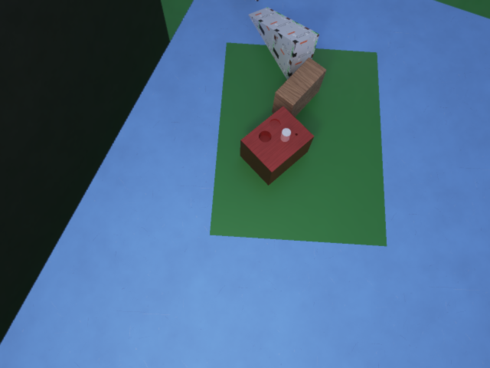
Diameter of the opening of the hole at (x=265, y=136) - 2 centimeters
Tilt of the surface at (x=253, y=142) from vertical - 90 deg
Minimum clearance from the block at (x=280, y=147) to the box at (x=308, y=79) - 1 centimeter
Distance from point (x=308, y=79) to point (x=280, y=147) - 14 centimeters
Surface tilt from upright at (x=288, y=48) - 0 deg
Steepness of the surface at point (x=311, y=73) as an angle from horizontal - 0 deg
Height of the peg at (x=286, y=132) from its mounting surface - 2 centimeters
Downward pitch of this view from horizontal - 71 deg
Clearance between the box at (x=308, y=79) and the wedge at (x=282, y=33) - 1 centimeter
